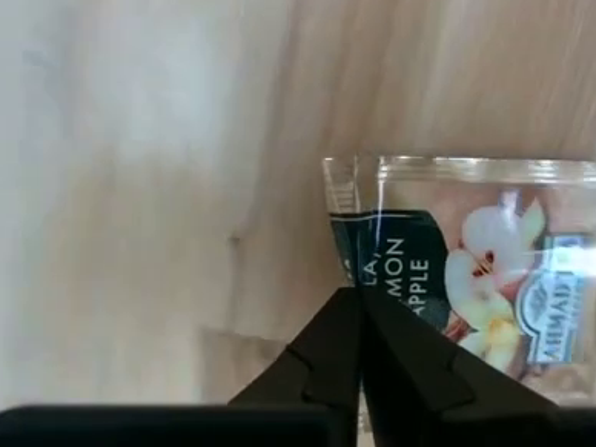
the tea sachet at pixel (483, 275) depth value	5 inches
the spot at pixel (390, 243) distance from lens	4 inches
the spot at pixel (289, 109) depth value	4 inches
